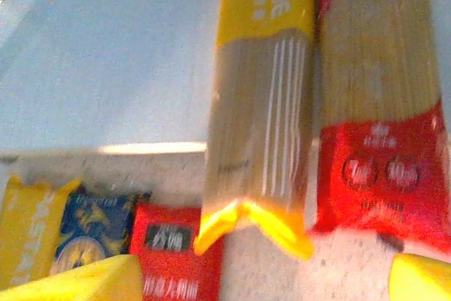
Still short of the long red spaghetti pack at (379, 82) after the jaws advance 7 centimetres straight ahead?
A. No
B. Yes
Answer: B.
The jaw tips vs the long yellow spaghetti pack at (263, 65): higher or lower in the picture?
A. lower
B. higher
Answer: A.
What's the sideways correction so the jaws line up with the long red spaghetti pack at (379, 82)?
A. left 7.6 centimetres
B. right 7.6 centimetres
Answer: B.
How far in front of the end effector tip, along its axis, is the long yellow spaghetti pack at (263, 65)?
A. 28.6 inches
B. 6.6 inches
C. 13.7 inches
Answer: B.
